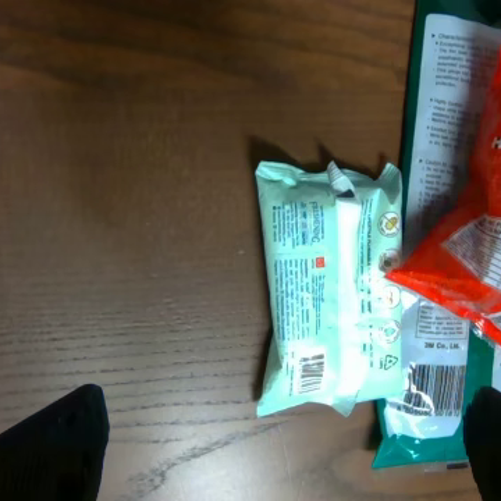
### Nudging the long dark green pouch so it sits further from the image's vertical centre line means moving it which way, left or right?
right

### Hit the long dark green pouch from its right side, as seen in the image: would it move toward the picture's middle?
yes

